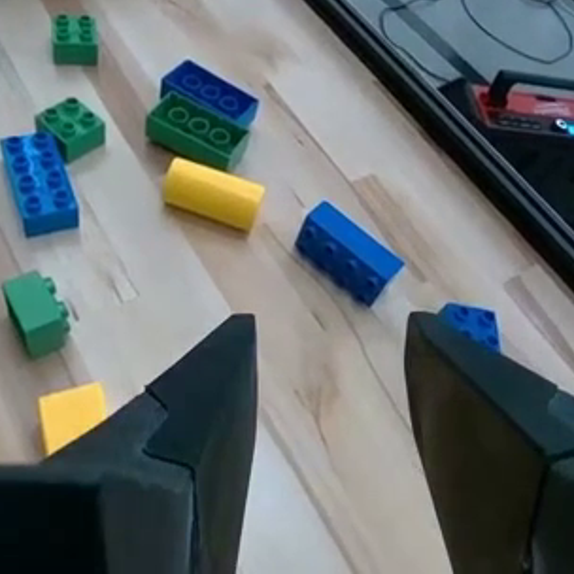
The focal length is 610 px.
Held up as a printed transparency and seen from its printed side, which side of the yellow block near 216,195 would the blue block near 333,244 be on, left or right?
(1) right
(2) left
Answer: (1)
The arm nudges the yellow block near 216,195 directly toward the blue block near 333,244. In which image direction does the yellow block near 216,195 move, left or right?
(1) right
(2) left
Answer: (1)
